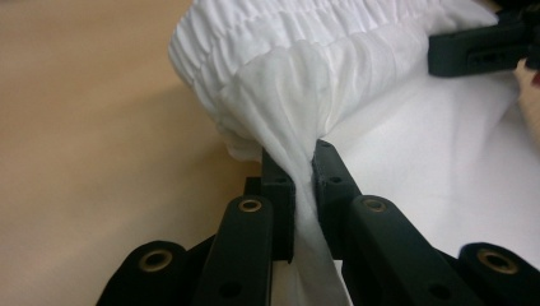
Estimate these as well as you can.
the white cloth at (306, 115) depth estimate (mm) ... 99
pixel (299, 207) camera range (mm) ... 83
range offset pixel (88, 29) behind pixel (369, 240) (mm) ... 156
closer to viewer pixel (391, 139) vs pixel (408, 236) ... pixel (408, 236)
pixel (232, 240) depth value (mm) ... 61
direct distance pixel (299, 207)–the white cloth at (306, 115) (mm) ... 34
